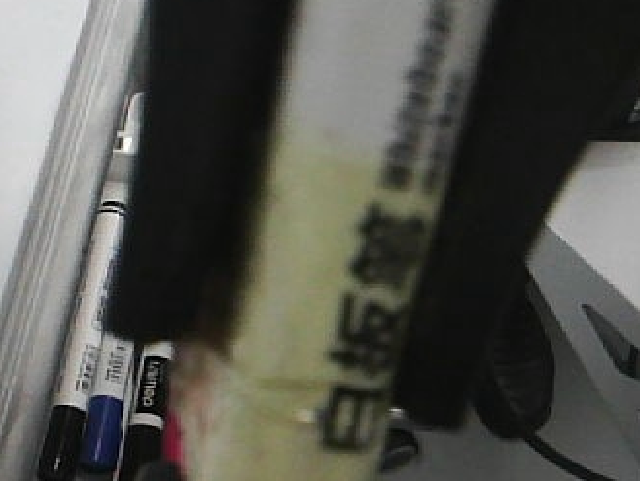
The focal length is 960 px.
**Question:** In this picture, how far from the camera is the white marker near (353, 261)? Answer in a sentence.
**Answer:** The depth is 91 millimetres.

**Question:** By what amount is point (582, 298) deeper than point (572, 71)? Tell me briefly.
**Answer:** About 371 millimetres.

**Question:** Quick one: depth of point (170, 100)? Answer in a sentence.
**Answer:** That's 91 millimetres.

